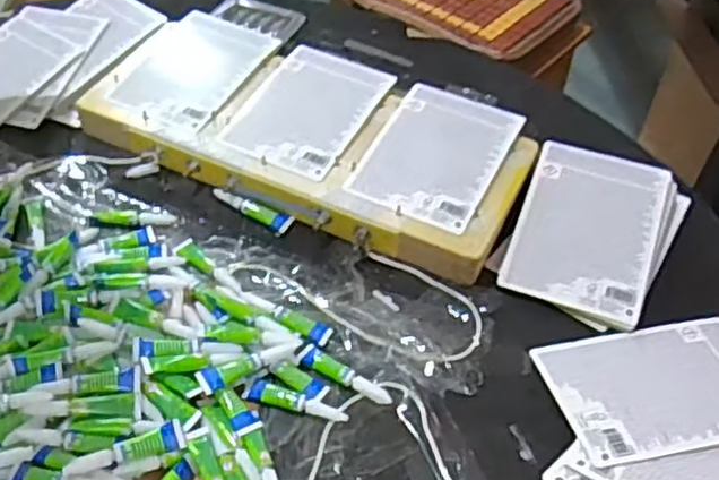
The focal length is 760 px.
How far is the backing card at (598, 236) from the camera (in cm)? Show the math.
Opposite edges: (619, 158), (565, 309)
Real size ≈ 14.2 cm
Size in pixels = √((619 - 565)² + (309 - 158)²) = 160 px
Distance = focal length · real size / size in pixels = 760 · 14.2 / 160 = 67.5 cm
